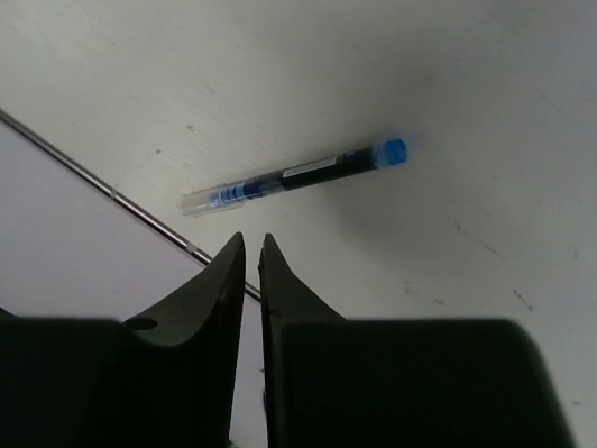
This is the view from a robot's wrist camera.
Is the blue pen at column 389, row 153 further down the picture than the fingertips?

No.

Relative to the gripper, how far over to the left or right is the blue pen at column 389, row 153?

0.052 m to the right.

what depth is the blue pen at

0.171 m.

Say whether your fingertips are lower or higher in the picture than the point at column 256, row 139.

Lower.

